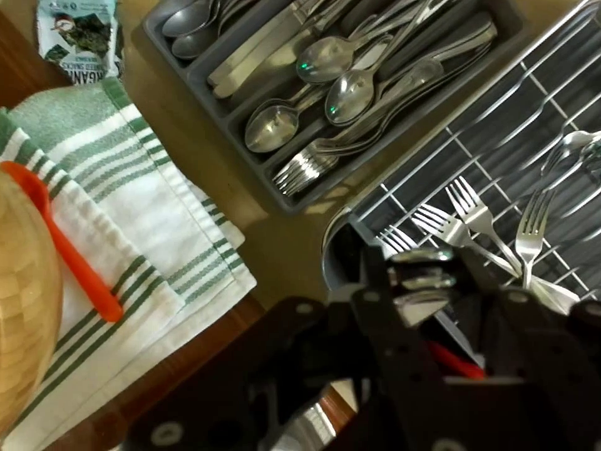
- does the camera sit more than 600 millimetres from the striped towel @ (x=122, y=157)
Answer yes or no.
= no
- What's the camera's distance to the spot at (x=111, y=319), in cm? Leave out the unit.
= 41.2
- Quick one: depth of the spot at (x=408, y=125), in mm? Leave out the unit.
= 461
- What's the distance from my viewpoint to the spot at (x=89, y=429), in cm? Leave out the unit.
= 47.6
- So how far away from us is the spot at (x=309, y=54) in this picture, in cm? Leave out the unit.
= 46.5
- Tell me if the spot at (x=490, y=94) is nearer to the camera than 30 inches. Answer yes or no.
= yes
